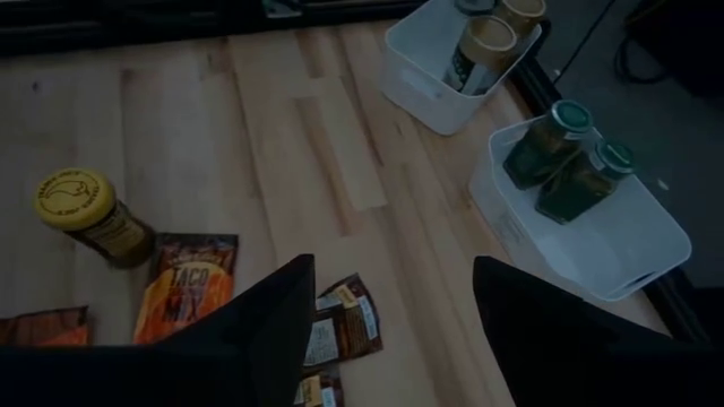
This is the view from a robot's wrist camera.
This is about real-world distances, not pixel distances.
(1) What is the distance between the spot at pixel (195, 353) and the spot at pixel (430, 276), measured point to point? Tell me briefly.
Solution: Around 36.4 centimeters, point to point.
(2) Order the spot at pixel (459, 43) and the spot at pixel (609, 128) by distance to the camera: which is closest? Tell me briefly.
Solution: The spot at pixel (459, 43), I think.
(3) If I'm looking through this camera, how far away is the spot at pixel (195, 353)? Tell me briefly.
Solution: Estimated at 4.6 centimeters.
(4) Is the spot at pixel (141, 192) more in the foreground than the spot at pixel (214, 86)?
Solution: yes
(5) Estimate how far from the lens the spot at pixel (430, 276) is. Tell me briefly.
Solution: Close to 39.3 centimeters.
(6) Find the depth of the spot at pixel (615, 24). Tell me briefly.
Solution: About 211.1 centimeters from the camera.
